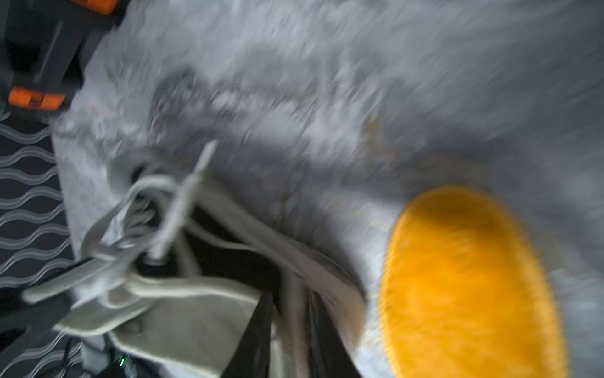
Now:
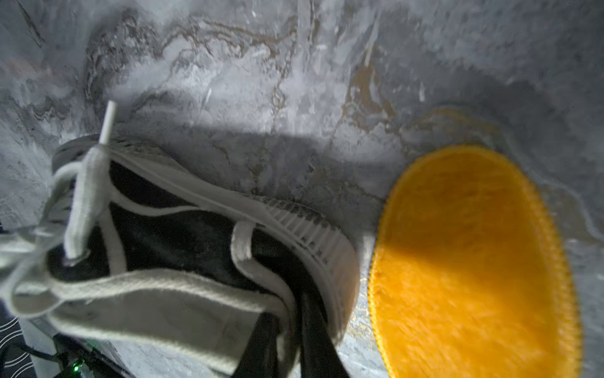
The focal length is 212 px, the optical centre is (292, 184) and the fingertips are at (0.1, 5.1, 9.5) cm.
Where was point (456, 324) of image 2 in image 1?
[457, 341]
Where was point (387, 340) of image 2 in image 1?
[398, 350]
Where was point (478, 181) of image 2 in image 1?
[469, 216]
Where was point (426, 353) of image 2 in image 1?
[432, 366]
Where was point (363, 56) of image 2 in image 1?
[371, 113]
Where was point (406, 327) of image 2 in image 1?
[414, 340]
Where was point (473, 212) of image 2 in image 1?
[467, 242]
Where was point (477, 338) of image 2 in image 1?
[476, 354]
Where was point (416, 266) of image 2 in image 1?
[420, 286]
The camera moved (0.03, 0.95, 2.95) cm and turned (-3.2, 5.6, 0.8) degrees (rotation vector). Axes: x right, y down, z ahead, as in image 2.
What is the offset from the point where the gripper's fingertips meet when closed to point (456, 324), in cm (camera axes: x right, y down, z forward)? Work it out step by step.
Match in image 1: (457, 341)
Lens distortion: small
Corrected for the turn = (457, 341) rotated by (3.2, -5.6, -0.8) degrees = (423, 312)
Parallax in x = 423 − 456 = -33 px
Pixels from centre = 423 − 292 = 131 px
Depth = (focal length × move right − pixels from centre × move ahead) / parallax = (212 × 0.03 − 131 × 2.95) / (-33) = (6.36 − 386.45) / (-33) = -380.09 / (-33) = 11.5 cm
Right of the camera ≈ 8.9 cm
Down from the camera ≈ 7.1 cm
From the fingertips = (right, down, depth) − fingertips = (8.9, 7.1, 11.5) − (0.1, 5.1, 9.5) = (8.8, 2.0, 2.0) cm
Would closing now pinch that exact spot? no
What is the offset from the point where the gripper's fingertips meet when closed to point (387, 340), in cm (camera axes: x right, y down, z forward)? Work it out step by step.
Match in image 1: (398, 350)
Lens distortion: small
Corrected for the turn = (398, 350) rotated by (3.2, -5.6, -0.8) degrees = (372, 324)
Parallax in y = 324 − 340 = -16 px
Pixels from centre = 324 − 184 = 140 px
Depth = (focal length × move down − pixels from centre × move ahead) / parallax = (212 × 0.95 − 140 × 2.95) / (-16) = (201.4 − 413) / (-16) = -211.6 / (-16) = 13.2 cm
Right of the camera ≈ 5.9 cm
Down from the camera ≈ 9.0 cm
From the fingertips = (right, down, depth) − fingertips = (5.9, 9.0, 13.2) − (0.1, 5.1, 9.5) = (5.8, 3.9, 3.7) cm
Would closing now pinch that exact spot? no
